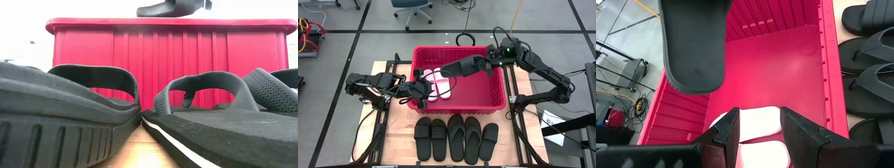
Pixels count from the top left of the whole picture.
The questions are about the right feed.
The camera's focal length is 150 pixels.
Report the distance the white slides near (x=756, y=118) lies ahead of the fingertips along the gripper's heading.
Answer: Roughly 0.280 m.
